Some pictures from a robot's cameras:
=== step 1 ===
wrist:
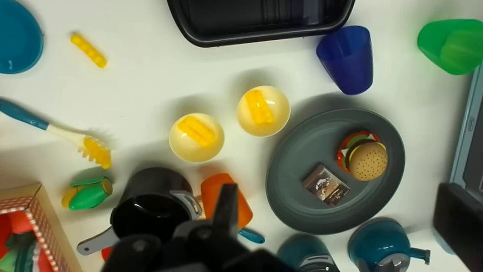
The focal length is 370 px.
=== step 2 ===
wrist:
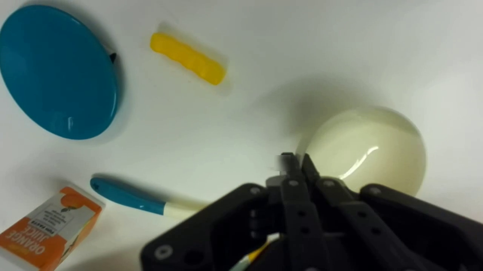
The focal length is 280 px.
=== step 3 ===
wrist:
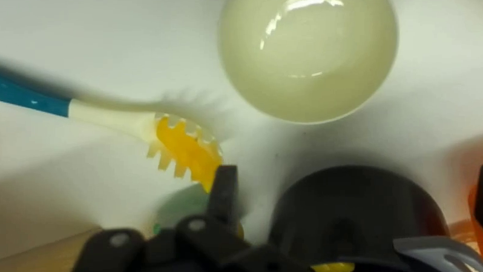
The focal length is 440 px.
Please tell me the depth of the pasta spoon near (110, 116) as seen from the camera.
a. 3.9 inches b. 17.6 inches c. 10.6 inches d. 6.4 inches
c.
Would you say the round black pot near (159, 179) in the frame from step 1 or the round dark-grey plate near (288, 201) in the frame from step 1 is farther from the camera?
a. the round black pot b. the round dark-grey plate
b.
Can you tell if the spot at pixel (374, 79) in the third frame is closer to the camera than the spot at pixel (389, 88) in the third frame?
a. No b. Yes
b.
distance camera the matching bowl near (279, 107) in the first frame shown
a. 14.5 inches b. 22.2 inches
b.
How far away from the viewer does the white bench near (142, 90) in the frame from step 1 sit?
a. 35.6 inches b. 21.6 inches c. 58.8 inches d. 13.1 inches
b.
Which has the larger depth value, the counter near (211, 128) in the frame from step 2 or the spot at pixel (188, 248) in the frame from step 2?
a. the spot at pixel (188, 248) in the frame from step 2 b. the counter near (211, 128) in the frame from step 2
b.
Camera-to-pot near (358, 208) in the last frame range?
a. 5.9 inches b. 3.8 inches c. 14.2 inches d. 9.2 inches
d.
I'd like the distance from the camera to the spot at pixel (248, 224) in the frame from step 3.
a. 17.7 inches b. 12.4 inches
b.
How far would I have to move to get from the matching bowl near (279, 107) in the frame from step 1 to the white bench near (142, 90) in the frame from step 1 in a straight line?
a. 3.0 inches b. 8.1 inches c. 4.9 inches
b.
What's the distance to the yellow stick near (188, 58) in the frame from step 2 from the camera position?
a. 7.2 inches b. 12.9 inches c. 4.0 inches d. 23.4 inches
a.
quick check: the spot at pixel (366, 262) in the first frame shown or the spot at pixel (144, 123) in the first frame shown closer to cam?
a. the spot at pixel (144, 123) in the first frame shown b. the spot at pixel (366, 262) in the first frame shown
a.
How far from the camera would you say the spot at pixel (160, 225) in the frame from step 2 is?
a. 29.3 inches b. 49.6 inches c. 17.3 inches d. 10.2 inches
d.
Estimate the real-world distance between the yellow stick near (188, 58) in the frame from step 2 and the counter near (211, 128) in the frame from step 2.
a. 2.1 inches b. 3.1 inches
a.
